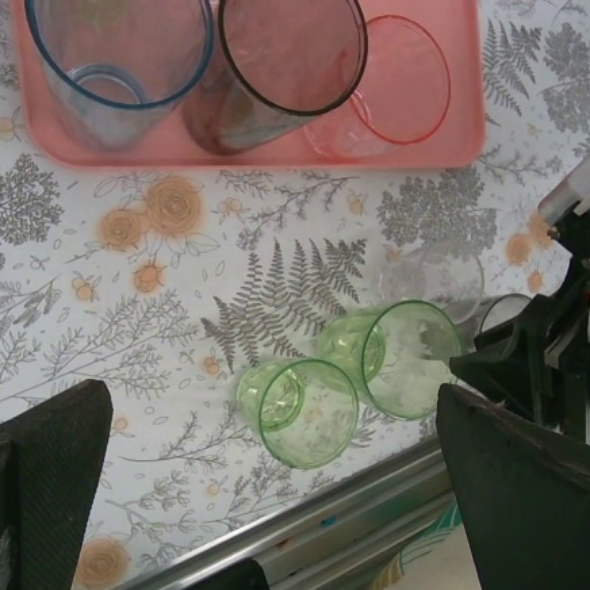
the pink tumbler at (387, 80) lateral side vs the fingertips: right
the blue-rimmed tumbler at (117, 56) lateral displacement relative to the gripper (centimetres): left 10
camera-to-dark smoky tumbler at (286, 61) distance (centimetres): 33
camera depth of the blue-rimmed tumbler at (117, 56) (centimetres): 35
